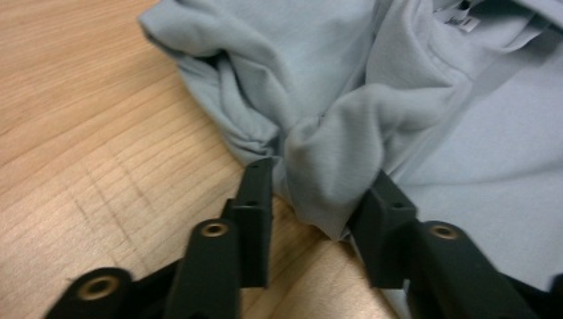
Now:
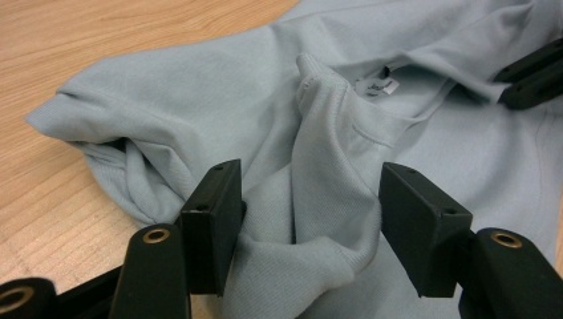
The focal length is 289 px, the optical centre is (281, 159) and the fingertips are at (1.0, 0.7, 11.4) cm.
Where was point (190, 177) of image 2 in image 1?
[287, 99]
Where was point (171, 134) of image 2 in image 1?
[273, 53]
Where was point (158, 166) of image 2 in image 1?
[248, 88]
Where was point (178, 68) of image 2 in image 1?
out of view
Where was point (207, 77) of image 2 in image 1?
[297, 5]
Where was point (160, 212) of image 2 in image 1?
[254, 130]
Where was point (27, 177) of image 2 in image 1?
[118, 88]
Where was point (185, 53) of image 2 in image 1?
out of view
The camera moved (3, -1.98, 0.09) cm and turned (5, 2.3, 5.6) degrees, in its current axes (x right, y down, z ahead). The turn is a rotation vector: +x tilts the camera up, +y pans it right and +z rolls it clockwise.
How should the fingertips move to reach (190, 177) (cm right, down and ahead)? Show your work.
Match in image 1: (287, 99)
Lens distortion: small
Corrected for the turn = (287, 99) rotated by (-5, -2.3, -5.6) degrees = (271, 125)
Parallax in x = 271 − 190 = 81 px
Pixels from centre = 271 − 281 = -10 px
Depth = (focal length × move right − pixels from centre × move ahead) / parallax = (289 × 3 − (-10) × 0.09) / 81 = (867 − (-0.9)) / 81 = 867.9 / 81 = 10.7 cm
Right of the camera = (x − centre x) × depth / focal length = (190 − 281) × 10.7 / 289 = -3.4 cm
Down from the camera = (y − centre y) × depth / focal length = (177 − 159) × 10.7 / 289 = 0.7 cm
Offset = (right, down, depth) − fingertips = (-3.4, 0.7, 10.7) − (1.0, 0.7, 11.4) = (-4.4, 0.0, -0.7) cm
If I closed now, would that point be between the fingertips? maybe
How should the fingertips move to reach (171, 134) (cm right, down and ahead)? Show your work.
Match in image 1: (273, 53)
Lens distortion: small
Corrected for the turn = (273, 53) rotated by (-5, -2.3, -5.6) degrees = (253, 82)
Parallax in x = 253 − 171 = 82 px
Pixels from centre = 253 − 281 = -28 px
Depth = (focal length × move right − pixels from centre × move ahead) / parallax = (289 × 3 − (-28) × 0.09) / 82 = (867 − (-2.52)) / 82 = 869.52 / 82 = 10.6 cm
Right of the camera = (x − centre x) × depth / focal length = (171 − 281) × 10.6 / 289 = -4.0 cm
Down from the camera = (y − centre y) × depth / focal length = (134 − 159) × 10.6 / 289 = -0.9 cm
Offset = (right, down, depth) − fingertips = (-4.0, -0.9, 10.6) − (1.0, 0.7, 11.4) = (-5.0, -1.6, -0.8) cm
If I closed now, would that point be between the fingertips? no
